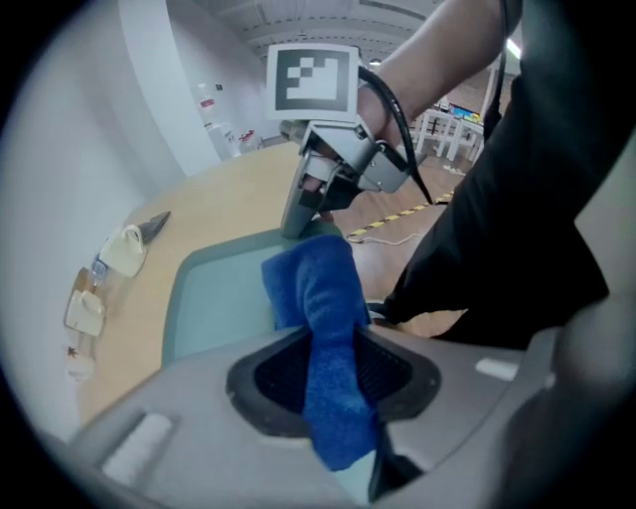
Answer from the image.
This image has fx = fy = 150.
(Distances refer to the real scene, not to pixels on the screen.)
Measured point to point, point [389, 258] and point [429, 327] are 49.9 centimeters apart.
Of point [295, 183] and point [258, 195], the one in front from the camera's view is point [295, 183].
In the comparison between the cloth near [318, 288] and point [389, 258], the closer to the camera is the cloth near [318, 288].
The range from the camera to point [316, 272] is 11.4 centimeters.
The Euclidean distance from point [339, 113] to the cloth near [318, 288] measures 13.3 centimeters.
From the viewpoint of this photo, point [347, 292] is 11.0 centimeters away.
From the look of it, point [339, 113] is 8.7 centimeters from the camera.
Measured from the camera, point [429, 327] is 69.5 centimeters away.
